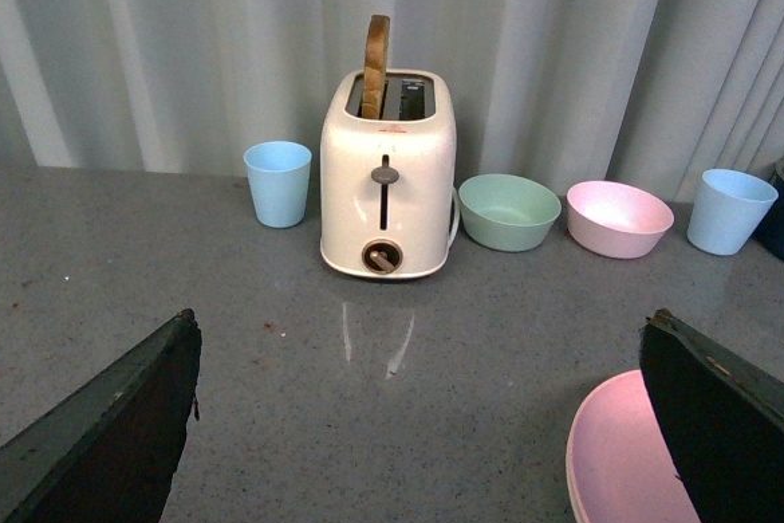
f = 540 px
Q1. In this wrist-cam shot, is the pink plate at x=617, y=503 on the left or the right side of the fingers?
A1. right

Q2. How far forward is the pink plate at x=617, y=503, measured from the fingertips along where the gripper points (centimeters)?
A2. 13.3

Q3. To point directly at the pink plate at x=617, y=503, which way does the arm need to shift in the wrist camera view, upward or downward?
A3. down

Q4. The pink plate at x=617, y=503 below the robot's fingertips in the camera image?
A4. yes

